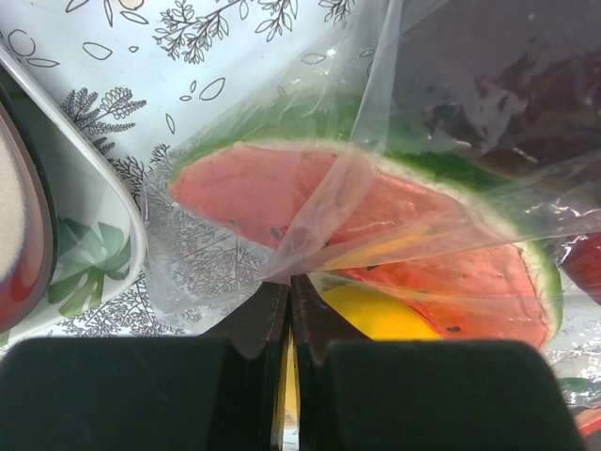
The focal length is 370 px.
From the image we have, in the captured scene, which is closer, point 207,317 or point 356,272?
point 356,272

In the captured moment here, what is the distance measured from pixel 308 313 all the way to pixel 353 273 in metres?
0.05

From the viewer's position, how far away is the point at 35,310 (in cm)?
17.5

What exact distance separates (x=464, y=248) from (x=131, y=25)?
12.8cm

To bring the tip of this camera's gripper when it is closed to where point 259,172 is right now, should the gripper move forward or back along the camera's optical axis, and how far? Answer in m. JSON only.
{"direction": "back", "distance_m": 0.023}

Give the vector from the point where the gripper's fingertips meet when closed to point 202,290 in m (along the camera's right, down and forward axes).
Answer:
(-0.044, 0.013, 0.036)

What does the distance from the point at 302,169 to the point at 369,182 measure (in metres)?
0.02

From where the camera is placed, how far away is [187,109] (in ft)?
0.43

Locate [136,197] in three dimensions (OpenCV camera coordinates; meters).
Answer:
(-0.066, -0.013, 0.154)

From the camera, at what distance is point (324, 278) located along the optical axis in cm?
14.0

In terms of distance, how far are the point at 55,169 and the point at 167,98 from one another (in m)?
0.06

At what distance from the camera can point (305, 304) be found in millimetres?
100

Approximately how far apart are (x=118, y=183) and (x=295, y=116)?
6.6 centimetres

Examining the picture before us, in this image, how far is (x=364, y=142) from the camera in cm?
12.4

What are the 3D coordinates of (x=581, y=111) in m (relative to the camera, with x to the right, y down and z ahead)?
(0.091, -0.037, 0.115)

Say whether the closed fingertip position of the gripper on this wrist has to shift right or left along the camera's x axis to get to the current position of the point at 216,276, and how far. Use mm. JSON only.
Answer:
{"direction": "left", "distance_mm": 36}

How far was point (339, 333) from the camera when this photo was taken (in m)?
0.08

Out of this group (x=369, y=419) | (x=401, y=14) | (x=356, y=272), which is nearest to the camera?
(x=369, y=419)

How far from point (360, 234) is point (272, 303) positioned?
0.04 metres

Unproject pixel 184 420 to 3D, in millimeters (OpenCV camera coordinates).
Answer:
(-9, 15, 29)

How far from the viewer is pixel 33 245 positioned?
0.458 feet

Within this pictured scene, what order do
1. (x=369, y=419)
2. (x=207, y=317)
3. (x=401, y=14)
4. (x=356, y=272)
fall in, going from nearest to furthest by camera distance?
(x=369, y=419)
(x=401, y=14)
(x=356, y=272)
(x=207, y=317)

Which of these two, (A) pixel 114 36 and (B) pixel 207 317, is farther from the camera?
(B) pixel 207 317

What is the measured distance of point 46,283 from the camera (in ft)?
0.47

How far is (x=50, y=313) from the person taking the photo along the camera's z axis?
171mm

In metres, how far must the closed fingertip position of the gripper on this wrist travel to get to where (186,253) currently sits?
0.05
